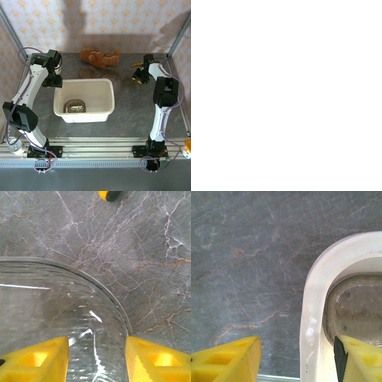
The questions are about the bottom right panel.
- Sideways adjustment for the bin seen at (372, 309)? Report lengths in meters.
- 0.13 metres right.
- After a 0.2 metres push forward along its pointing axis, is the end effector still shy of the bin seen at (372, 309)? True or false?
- False
